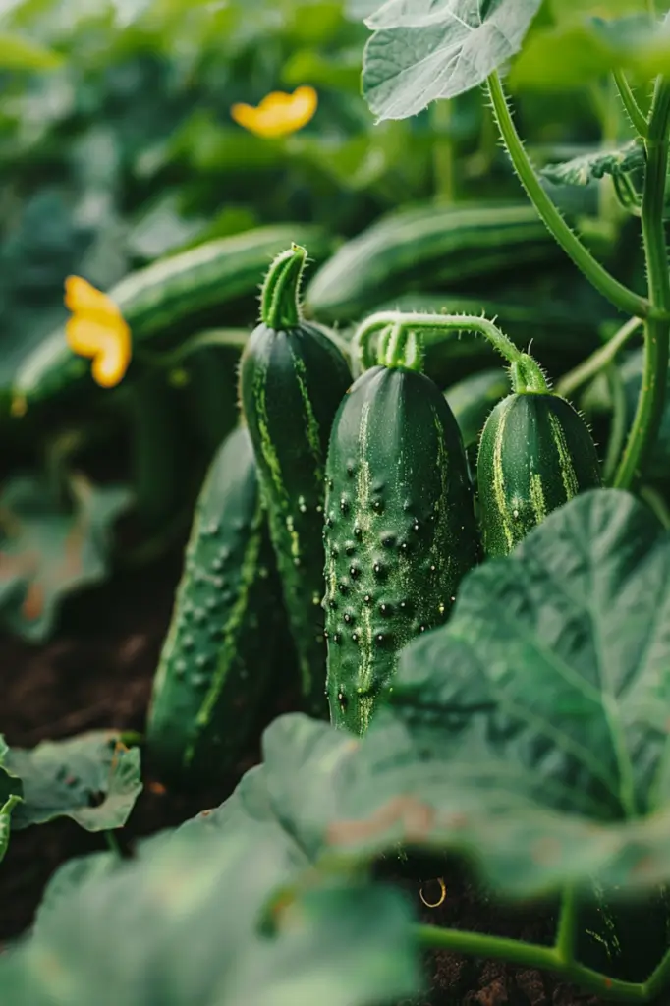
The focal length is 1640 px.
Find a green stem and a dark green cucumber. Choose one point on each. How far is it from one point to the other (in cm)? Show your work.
Green stem: at (553, 214), depth ≈ 47.9 cm
Dark green cucumber: at (296, 451), depth ≈ 51.2 cm
Gap in the image plane ≈ 10.2 cm
Depth gap = 51.2 − 47.9 = 3.3 cm
Straight-line distance = √(gap in the image plane² + depth gap²) = √(10.2² + 3.3²) = 10.7 cm
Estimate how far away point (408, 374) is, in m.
0.474
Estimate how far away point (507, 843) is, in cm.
33.5
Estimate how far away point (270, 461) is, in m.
0.517
